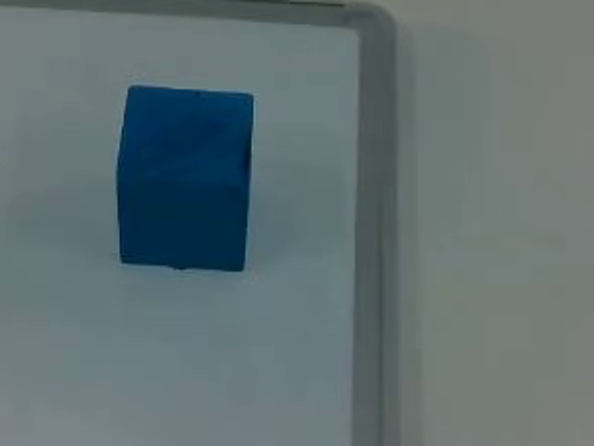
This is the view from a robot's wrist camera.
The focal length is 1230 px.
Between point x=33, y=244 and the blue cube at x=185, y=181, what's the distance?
7.8 centimeters

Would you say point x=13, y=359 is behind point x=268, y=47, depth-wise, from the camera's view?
nope

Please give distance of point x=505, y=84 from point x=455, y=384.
17.0 centimeters

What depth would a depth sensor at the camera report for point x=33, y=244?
48.0 centimeters

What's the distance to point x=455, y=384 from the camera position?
45.0 centimeters

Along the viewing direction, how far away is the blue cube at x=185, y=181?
44.1 centimeters

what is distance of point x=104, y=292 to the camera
46.6 centimeters

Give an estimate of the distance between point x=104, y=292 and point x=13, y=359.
4.5 centimeters

